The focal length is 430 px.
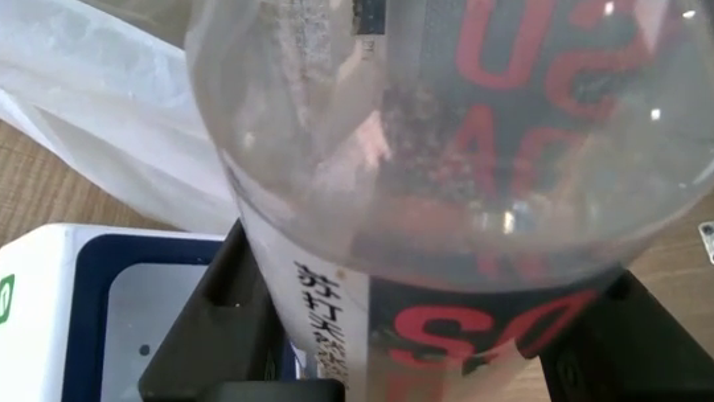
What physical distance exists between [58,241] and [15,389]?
0.164 ft

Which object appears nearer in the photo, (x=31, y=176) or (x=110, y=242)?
(x=110, y=242)

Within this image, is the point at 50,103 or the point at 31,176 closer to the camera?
the point at 50,103

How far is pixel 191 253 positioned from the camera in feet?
0.60

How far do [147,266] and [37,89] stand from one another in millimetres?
74

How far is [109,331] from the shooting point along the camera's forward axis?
15.6 cm

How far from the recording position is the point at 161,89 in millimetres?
150

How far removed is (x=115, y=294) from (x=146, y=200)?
0.05 metres

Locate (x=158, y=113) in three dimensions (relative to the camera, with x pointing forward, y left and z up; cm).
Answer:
(15.4, 7.2, 3.1)

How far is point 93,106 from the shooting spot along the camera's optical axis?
0.15 meters

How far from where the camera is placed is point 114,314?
0.16 meters

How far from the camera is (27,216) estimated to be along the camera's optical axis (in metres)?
0.20

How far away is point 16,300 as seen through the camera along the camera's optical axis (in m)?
0.16

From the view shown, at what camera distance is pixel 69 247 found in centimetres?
15.5

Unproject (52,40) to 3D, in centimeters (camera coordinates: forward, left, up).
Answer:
(13.3, 9.6, 5.0)

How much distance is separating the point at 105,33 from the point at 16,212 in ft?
0.35
